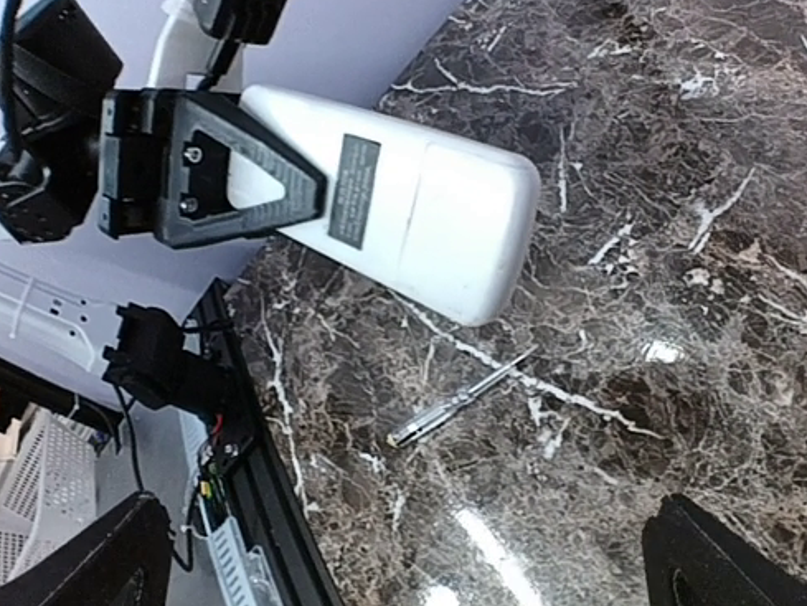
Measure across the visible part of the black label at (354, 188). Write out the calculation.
Physical span ≈ 3.6 cm
Edge pixels: (345, 243), (363, 138)
Span in pixels = √((363 - 345)² + (243 - 138)²) = 107 px
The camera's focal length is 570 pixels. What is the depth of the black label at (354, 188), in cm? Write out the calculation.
Depth = focal length × physical span / span in pixels = 570 × 3.6 / 107 = 19.2 cm
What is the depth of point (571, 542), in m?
0.281
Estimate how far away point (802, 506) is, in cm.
20.8
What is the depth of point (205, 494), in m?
0.523
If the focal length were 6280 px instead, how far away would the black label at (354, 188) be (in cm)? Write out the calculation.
Depth = focal length × physical span / span in pixels = 6280 × 3.6 / 107 = 211.3 cm
